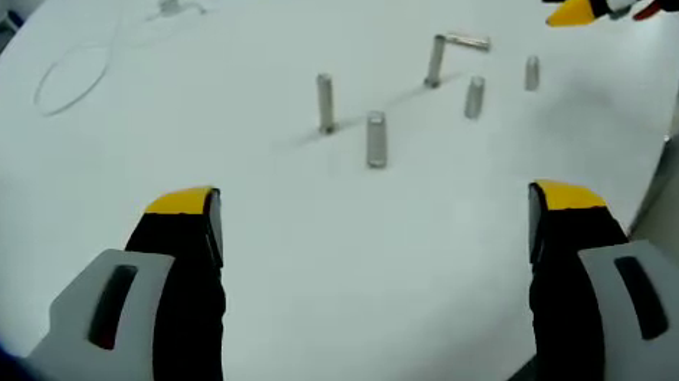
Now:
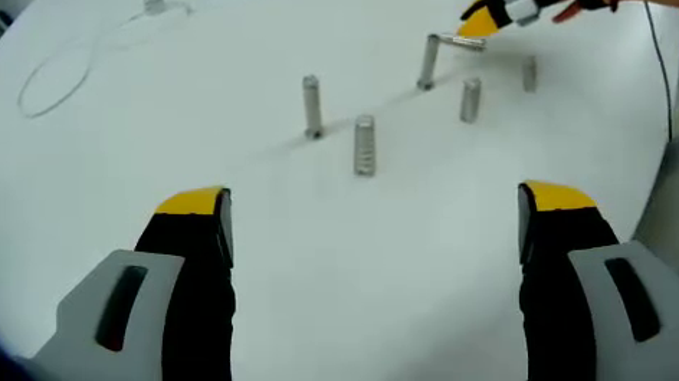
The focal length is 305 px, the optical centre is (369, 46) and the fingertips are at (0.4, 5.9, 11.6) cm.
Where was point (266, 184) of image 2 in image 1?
[277, 179]
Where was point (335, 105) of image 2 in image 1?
[347, 102]
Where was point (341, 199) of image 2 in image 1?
[352, 193]
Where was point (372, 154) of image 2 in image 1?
[384, 149]
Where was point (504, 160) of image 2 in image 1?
[508, 156]
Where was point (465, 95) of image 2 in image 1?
[470, 93]
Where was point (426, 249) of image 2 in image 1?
[434, 240]
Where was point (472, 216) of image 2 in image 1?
[478, 209]
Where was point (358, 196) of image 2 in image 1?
[369, 190]
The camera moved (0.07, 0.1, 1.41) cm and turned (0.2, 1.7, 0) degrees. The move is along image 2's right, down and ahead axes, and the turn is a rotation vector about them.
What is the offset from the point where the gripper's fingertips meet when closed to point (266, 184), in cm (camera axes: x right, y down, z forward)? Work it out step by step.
Match in image 1: (277, 179)
Lens distortion: too large to triangulate
Estimated depth ≈ 20.0 cm
Right of the camera ≈ -7.6 cm
Down from the camera ≈ 10.3 cm
From the fingertips = (right, down, depth) - fingertips = (-7.6, 10.3, 20.0) - (0.4, 5.9, 11.6) = (-8.0, 4.4, 8.4) cm
Between the fingers? no
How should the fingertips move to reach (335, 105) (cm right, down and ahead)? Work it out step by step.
Match in image 1: (347, 102)
Lens distortion: small
Without the rotation = (347, 102) rotated by (-0.2, -1.7, 0) degrees = (338, 103)
Parallax in x = 338 - 335 = 3 px, too small to triangulate
Estimated depth ≈ 27.9 cm
Right of the camera ≈ -3.1 cm
Down from the camera ≈ 5.6 cm
From the fingertips = (right, down, depth) - fingertips = (-3.1, 5.6, 27.9) - (0.4, 5.9, 11.6) = (-3.5, -0.3, 16.3) cm
Between the fingers? no
